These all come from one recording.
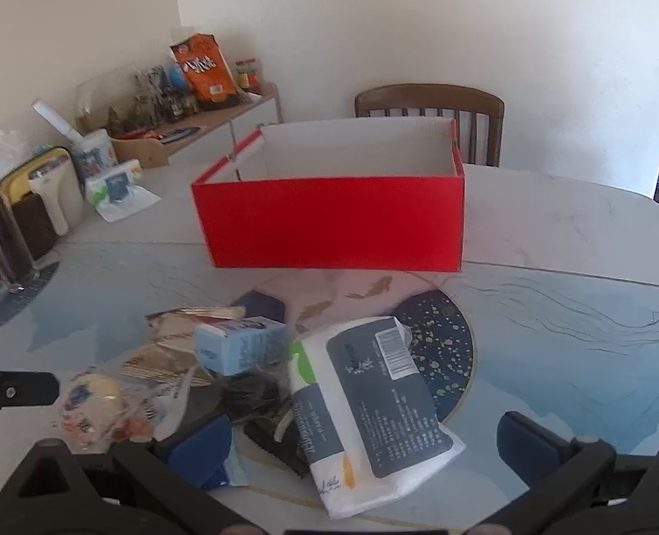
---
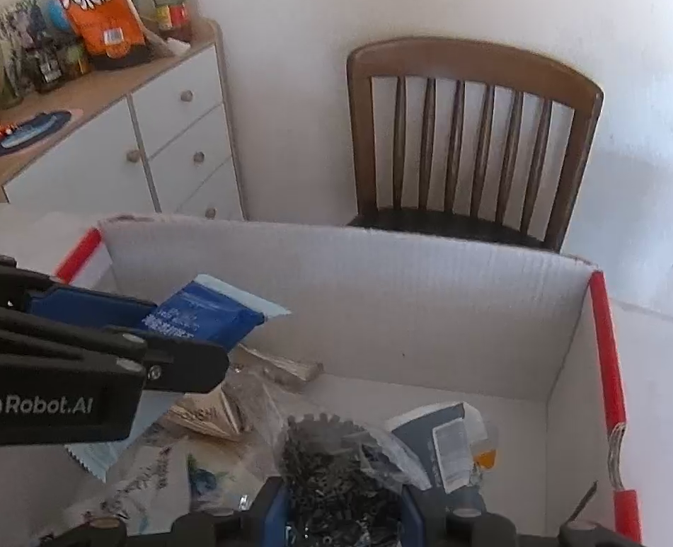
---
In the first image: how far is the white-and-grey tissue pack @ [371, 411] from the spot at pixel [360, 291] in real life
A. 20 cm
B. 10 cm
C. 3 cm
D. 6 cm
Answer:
A. 20 cm
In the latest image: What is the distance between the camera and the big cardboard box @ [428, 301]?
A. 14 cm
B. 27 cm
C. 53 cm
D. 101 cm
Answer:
B. 27 cm
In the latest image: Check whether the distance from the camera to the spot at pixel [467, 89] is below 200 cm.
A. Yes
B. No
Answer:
A. Yes
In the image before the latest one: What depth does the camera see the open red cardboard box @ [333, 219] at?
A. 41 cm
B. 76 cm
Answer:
A. 41 cm
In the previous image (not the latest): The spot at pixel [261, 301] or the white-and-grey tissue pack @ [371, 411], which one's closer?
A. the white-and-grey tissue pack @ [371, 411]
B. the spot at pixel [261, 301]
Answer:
A. the white-and-grey tissue pack @ [371, 411]
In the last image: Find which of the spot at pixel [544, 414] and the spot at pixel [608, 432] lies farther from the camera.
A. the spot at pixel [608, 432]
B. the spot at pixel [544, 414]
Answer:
B. the spot at pixel [544, 414]
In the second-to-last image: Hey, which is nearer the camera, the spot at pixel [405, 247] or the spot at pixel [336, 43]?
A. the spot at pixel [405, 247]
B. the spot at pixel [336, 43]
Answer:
A. the spot at pixel [405, 247]
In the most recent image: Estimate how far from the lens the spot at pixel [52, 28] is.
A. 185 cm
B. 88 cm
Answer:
B. 88 cm
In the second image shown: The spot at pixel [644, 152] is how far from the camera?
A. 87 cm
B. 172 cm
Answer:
A. 87 cm
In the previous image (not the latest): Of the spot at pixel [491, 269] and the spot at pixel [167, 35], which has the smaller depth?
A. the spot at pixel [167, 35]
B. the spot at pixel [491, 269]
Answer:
B. the spot at pixel [491, 269]
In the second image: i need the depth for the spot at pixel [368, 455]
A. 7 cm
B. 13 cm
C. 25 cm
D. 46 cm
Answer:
B. 13 cm
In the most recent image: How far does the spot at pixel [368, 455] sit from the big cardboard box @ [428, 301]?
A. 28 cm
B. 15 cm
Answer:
B. 15 cm
